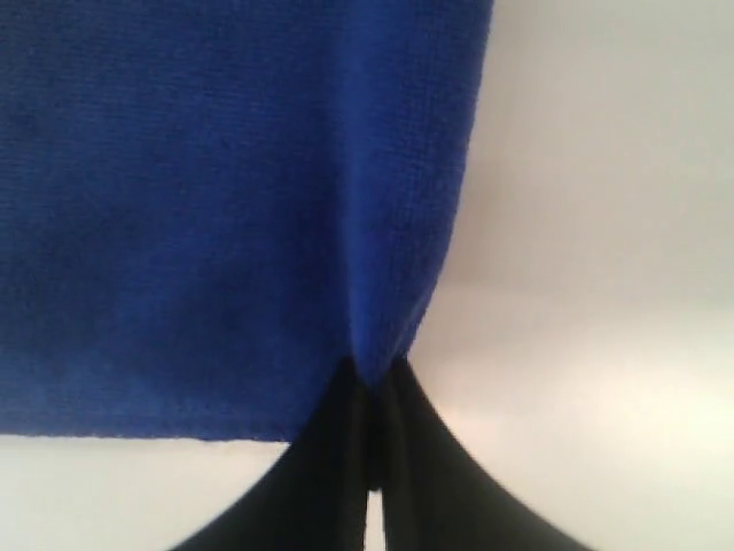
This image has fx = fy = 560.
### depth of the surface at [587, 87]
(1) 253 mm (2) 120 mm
(2)

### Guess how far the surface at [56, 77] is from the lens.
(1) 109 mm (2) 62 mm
(1)

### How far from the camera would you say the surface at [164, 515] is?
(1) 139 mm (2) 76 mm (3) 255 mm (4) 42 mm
(1)

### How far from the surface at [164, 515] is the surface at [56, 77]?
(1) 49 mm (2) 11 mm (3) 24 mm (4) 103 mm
(4)

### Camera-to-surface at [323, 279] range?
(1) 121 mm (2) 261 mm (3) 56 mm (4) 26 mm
(1)

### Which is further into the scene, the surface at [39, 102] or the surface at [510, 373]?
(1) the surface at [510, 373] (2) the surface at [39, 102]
(1)

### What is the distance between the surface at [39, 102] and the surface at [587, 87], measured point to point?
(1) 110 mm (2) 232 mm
(1)

